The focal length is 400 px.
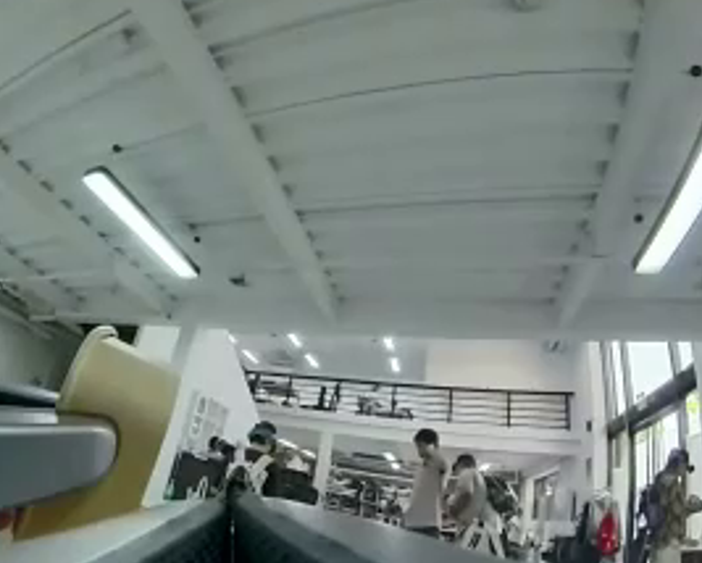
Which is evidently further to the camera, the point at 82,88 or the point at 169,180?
the point at 169,180

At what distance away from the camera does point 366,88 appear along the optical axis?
1987mm

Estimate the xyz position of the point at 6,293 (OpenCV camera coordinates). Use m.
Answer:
(-4.232, 0.120, 3.730)

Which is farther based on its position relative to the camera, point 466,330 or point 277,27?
point 466,330

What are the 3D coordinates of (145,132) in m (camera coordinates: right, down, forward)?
(-1.284, -1.000, 2.265)

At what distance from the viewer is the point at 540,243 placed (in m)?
2.938

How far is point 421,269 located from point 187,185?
198.9 centimetres

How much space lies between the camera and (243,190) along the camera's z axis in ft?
8.978

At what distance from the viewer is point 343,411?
5278 mm

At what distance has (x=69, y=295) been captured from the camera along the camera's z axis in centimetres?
408.1

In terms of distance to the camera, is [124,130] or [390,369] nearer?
[124,130]

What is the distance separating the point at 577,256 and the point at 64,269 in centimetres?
524.5

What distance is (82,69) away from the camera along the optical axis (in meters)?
1.822

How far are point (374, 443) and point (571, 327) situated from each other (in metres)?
3.046

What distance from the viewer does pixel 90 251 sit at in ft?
11.289

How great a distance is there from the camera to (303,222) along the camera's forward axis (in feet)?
9.812

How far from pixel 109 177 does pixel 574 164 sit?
284.4 centimetres

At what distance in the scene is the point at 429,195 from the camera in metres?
2.646

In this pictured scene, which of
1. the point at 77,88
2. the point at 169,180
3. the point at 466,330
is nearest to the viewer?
the point at 77,88

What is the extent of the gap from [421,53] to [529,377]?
4956 millimetres

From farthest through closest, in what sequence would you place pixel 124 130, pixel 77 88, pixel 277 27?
pixel 124 130, pixel 77 88, pixel 277 27

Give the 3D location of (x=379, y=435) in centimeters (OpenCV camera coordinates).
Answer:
(44.5, 204.1, 524.8)

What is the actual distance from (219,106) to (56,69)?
109.5 centimetres
